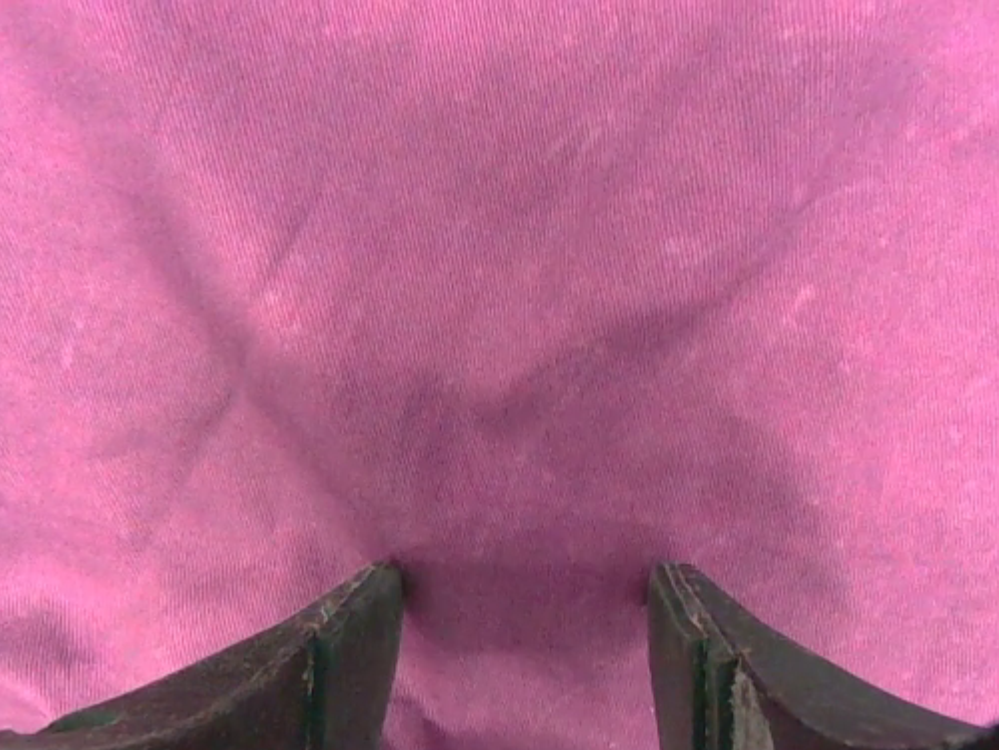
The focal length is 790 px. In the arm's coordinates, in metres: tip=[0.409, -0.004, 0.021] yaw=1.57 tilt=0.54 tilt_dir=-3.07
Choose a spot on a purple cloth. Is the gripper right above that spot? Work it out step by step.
Purple cloth: pixel (530, 301)
Where the gripper would land: (523, 566)
Gap right in the image ~ 0.002 m
Gap up in the image ~ 0.050 m
Image right, in the arm's axes = (cos(yaw), sin(yaw)) = (cos(1.57), sin(1.57)) = (0.001, 1.000)
Image up, in the arm's axes = (-sin(yaw), cos(yaw)) = (-1.000, 0.001)
Move = gap right * image right + gap up * image up = 0.002 * (0.001, 1.000) + 0.050 * (-1.000, 0.001) = (-0.050, 0.002) m
Target = tip + move = (0.409, -0.004) + (-0.050, 0.002) = (0.359, -0.002) m
Distance to move = sqrt((-0.050)**2 + 0.002**2) = 0.050 m
Lined up (within 0.02 m)? 0.050 >= 0.02, so no
